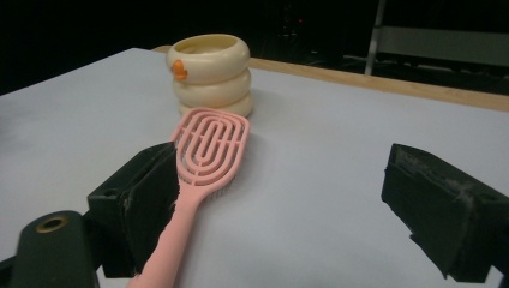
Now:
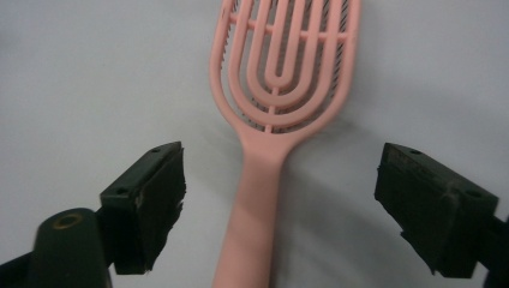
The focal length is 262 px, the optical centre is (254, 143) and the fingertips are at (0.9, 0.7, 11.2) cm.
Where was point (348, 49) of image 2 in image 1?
[240, 148]
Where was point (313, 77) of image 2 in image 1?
[221, 159]
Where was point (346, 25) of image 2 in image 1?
[240, 138]
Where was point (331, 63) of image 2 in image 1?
[231, 153]
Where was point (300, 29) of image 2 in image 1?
[217, 138]
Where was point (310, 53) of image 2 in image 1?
[221, 149]
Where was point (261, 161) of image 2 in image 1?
[185, 200]
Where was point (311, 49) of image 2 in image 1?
[222, 147]
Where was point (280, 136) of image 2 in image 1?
[199, 187]
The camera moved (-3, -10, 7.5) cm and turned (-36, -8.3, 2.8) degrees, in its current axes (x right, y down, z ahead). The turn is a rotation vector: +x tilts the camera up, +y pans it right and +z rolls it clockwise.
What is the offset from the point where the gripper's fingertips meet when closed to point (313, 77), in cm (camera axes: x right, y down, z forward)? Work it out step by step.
In image 1: (221, 159)
Lens distortion: small
Corrected for the turn = (221, 159) rotated by (36, 8.3, -2.8) degrees = (254, -23)
Parallax in y = -23 - 77 = -100 px
Pixels from centre = -23 - 143 = -166 px
Depth = (focal length × move down - pixels from centre × move ahead) / parallax = (262 × (-10) - (-166) × 7.5) / (-100) = (-2620 - (-1245)) / (-100) = -1375 / (-100) = 13.8 cm
Right of the camera = (x - centre x) × depth / focal length = (313 - 254) × 13.8 / 262 = 3.1 cm
Down from the camera = (y - centre y) × depth / focal length = (77 - 143) × 13.8 / 262 = -3.5 cm
Offset = (right, down, depth) - fingertips = (3.1, -3.5, 13.8) - (0.9, 0.7, 11.2) = (2.2, -4.2, 2.6) cm
Would closing now pinch that exact spot? no
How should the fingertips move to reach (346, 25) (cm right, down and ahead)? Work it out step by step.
In image 1: (240, 138)
Lens distortion: small
Corrected for the turn = (240, 138) rotated by (36, 8.3, -2.8) degrees = (276, -56)
Parallax in y = -56 - 25 = -81 px
Pixels from centre = -56 - 143 = -199 px
Depth = (focal length × move down - pixels from centre × move ahead) / parallax = (262 × (-10) - (-199) × 7.5) / (-81) = (-2620 - (-1492.5)) / (-81) = -1127.5 / (-81) = 13.9 cm
Right of the camera = (x - centre x) × depth / focal length = (346 - 254) × 13.9 / 262 = 4.9 cm
Down from the camera = (y - centre y) × depth / focal length = (25 - 143) × 13.9 / 262 = -6.3 cm
Offset = (right, down, depth) - fingertips = (4.9, -6.3, 13.9) - (0.9, 0.7, 11.2) = (4.0, -7.0, 2.7) cm
Would closing now pinch that exact spot? no
